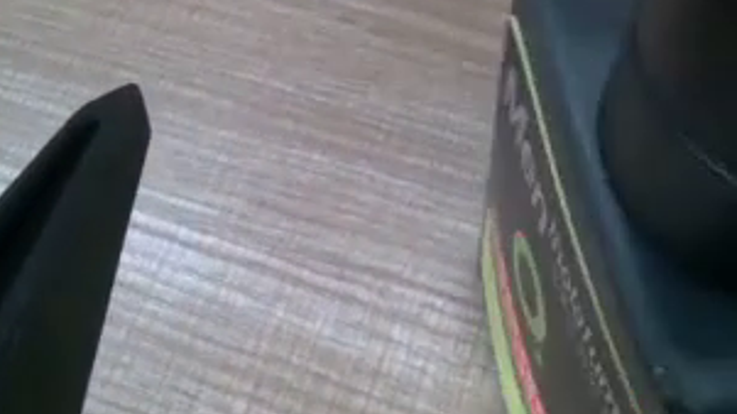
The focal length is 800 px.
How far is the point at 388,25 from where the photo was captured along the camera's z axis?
205 millimetres

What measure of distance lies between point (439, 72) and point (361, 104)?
2.2 centimetres

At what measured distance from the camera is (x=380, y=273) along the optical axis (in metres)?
0.180

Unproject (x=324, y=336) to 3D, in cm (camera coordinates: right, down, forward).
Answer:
(-0.9, 2.8, 17.5)

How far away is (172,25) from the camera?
208mm

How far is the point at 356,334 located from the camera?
0.574 ft

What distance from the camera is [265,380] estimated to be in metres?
0.172

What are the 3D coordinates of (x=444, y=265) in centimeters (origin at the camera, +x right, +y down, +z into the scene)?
(1.7, 1.3, 17.9)

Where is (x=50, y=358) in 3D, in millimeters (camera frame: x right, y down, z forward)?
(-34, 16, 89)

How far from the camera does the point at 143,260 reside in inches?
7.23

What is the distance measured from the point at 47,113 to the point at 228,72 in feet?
0.150

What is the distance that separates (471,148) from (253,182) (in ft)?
0.172

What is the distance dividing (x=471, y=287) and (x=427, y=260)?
12 millimetres

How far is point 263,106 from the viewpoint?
0.649ft

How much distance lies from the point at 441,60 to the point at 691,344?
14.1 centimetres

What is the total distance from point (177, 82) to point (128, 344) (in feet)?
0.217

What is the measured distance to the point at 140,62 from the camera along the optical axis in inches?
8.04

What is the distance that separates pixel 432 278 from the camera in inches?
7.04
